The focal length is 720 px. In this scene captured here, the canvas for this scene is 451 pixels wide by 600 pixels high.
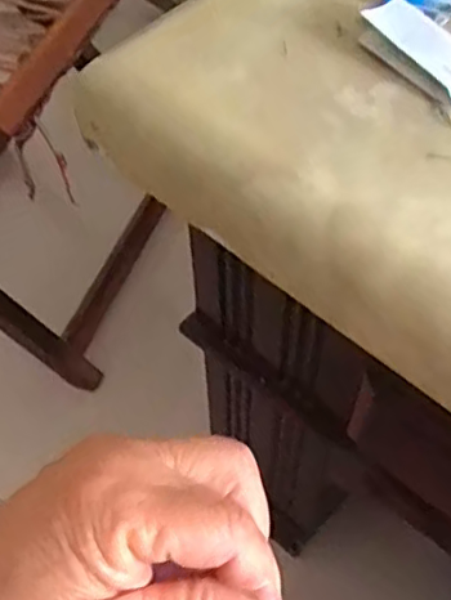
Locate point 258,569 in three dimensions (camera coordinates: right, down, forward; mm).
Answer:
(10, 80, 209)

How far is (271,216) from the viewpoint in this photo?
0.32m

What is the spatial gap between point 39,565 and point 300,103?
232 millimetres

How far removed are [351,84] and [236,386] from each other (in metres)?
0.27

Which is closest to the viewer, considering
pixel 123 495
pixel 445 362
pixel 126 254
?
pixel 123 495

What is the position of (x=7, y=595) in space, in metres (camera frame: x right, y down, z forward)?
(-0.059, 0.080, 0.193)

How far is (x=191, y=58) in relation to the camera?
35.3 centimetres

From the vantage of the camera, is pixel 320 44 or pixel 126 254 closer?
pixel 320 44

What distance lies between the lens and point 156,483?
0.21m

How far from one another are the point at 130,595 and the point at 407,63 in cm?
27.3

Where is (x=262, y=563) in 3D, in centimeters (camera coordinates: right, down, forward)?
(1.1, 7.9, 21.0)

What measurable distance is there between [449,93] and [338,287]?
0.11 metres

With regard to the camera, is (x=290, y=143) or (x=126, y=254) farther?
(x=126, y=254)

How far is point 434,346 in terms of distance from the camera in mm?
287

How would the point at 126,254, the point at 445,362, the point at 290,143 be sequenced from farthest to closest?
the point at 126,254 > the point at 290,143 > the point at 445,362

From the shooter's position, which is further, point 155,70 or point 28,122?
point 28,122

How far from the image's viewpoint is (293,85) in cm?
34.4

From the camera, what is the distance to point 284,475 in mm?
574

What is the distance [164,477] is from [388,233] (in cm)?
14.2

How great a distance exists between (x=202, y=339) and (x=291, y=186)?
0.781 ft

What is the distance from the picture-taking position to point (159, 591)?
209mm

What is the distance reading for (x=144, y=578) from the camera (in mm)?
209

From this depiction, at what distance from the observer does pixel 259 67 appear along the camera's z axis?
1.160ft
